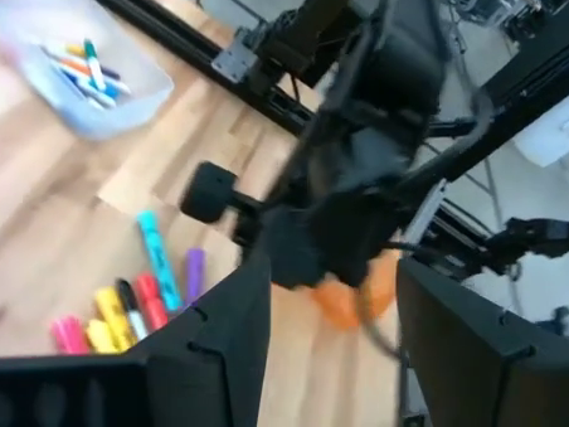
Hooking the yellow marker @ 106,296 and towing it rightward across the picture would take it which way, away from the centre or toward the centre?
toward the centre
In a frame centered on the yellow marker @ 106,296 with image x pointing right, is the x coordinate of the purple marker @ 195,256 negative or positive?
positive
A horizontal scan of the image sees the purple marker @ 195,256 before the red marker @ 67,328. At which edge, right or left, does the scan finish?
left
